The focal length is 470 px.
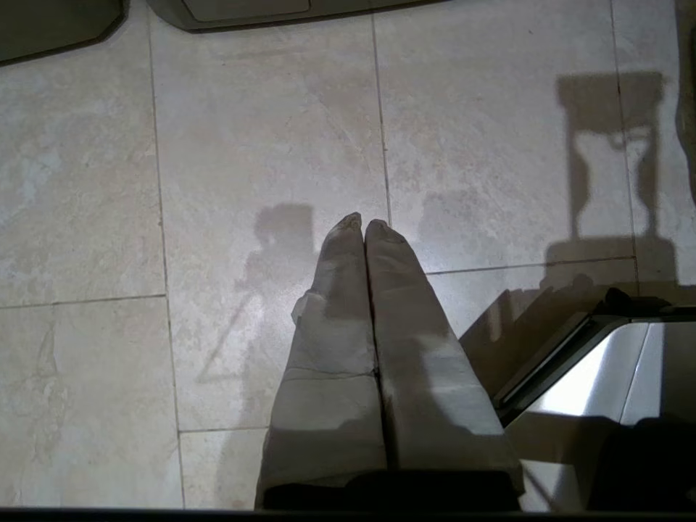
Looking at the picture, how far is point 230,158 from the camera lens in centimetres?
73.6

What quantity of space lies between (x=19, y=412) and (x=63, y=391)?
0.280 feet

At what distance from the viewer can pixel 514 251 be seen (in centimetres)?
70.7

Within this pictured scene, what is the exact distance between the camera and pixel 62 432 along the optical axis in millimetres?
739

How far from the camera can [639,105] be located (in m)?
0.703

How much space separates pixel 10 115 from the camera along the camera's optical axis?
74.7 cm

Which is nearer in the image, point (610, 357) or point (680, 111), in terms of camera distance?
point (610, 357)

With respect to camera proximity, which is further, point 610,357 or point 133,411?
point 133,411

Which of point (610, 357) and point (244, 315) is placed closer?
point (610, 357)

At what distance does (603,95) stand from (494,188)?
20.4 centimetres

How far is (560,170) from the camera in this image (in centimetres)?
70.6

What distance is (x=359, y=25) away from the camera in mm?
726

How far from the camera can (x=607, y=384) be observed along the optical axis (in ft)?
1.495

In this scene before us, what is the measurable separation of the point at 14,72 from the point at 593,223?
0.938 m

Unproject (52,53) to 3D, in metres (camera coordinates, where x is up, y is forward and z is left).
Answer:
(0.337, 0.736, 0.479)

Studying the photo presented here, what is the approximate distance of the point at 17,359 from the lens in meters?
0.749

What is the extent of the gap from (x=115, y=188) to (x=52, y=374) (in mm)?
323

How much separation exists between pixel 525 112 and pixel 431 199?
0.606 ft

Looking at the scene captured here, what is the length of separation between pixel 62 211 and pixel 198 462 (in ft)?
1.524

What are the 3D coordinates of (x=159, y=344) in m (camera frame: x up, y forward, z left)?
(-0.134, 0.738, 0.303)

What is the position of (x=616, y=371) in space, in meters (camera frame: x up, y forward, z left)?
(-0.104, 0.456, -0.251)
